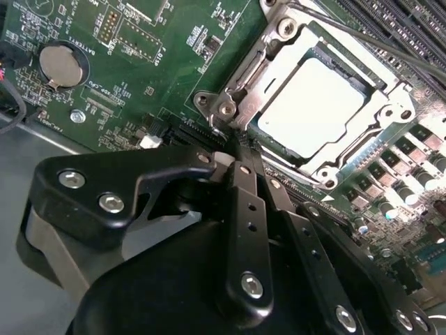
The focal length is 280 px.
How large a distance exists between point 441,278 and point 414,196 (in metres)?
0.078

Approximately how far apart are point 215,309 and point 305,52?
0.114m

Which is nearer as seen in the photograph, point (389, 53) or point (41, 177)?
point (41, 177)

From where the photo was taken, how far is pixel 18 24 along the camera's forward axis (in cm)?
12.7

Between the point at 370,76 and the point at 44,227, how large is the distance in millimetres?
149

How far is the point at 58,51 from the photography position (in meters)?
0.128

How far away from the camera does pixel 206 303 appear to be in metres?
0.062

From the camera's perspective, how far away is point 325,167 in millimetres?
160

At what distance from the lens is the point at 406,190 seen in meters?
0.171

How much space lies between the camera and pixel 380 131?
14.8 cm

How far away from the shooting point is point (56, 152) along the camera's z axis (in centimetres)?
15.1

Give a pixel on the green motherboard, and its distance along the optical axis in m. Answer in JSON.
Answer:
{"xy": [139, 83], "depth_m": 0.142}

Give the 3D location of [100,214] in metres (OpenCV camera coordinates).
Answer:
(-0.029, 0.012, 0.067)

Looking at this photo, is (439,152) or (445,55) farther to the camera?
(439,152)

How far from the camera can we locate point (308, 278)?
2.87 inches

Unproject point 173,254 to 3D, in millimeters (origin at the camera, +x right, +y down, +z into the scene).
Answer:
(-12, 22, 70)

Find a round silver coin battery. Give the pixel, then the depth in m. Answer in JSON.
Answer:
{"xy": [61, 66], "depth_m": 0.132}

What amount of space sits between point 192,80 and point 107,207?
0.090 m

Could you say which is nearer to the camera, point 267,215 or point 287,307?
point 287,307
